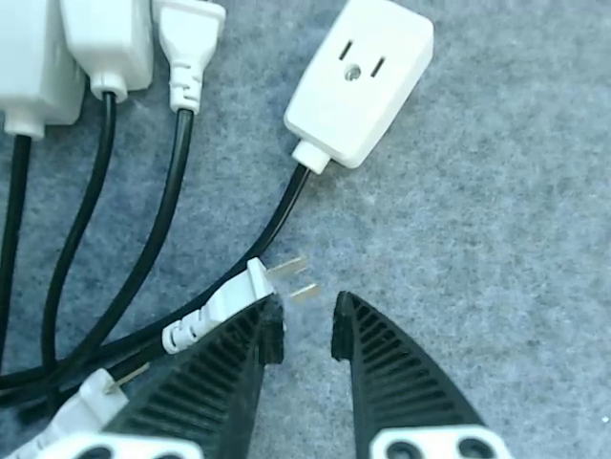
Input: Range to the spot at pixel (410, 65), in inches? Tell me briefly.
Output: 5.0 inches, roughly.
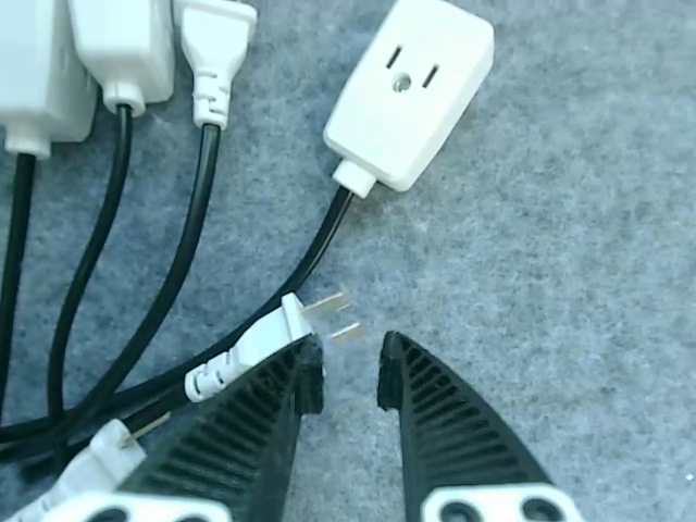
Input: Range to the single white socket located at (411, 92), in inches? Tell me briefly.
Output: 5.1 inches, roughly.
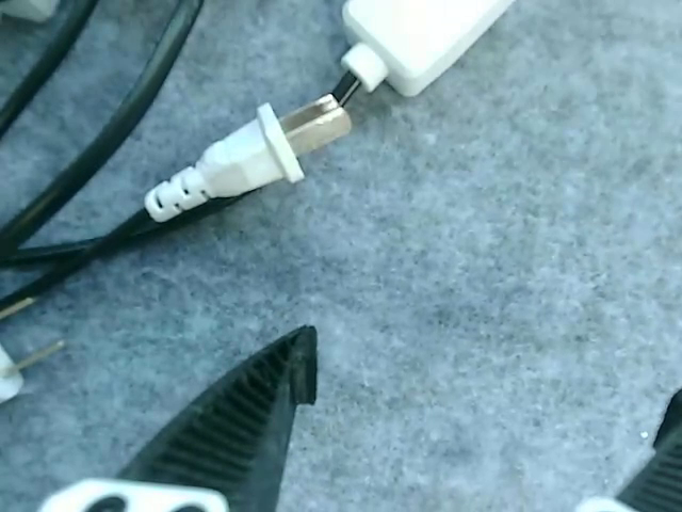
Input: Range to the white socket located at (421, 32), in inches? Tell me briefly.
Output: 4.6 inches, roughly.
